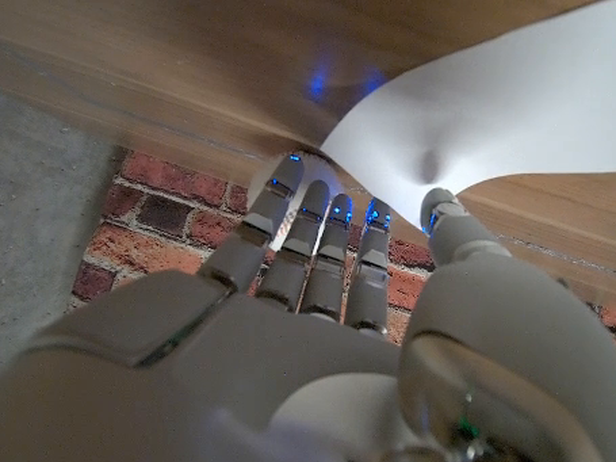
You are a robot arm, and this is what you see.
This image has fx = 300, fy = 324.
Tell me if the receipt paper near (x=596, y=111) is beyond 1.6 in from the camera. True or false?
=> true
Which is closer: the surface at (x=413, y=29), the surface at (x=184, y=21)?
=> the surface at (x=413, y=29)
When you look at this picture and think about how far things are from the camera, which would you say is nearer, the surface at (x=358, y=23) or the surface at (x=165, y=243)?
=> the surface at (x=358, y=23)
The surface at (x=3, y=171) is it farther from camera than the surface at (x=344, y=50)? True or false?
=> true
